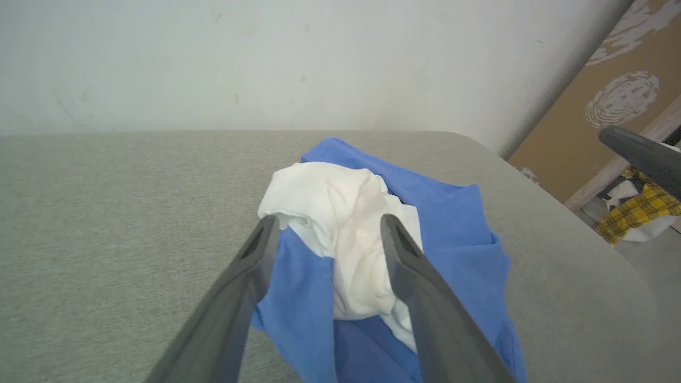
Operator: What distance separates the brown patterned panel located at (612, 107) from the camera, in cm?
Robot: Roughly 71.1 cm.
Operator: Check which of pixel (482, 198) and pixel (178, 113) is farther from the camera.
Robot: Pixel (178, 113), I'd say.
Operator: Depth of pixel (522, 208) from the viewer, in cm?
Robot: Close to 41.2 cm.
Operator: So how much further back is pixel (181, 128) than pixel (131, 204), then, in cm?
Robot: About 26.7 cm further away.
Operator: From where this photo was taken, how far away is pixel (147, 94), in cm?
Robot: Looks like 43.7 cm.
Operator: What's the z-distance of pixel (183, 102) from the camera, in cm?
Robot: Maybe 46.7 cm.
